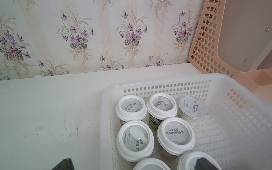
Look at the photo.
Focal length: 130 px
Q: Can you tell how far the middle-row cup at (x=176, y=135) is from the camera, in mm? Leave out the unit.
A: 248
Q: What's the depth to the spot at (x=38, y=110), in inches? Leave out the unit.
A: 14.8
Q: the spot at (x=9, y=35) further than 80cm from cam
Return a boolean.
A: false
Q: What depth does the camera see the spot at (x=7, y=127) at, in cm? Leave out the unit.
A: 33.1
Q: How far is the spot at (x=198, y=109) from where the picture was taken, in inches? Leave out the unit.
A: 12.5
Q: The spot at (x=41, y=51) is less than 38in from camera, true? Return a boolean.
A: true
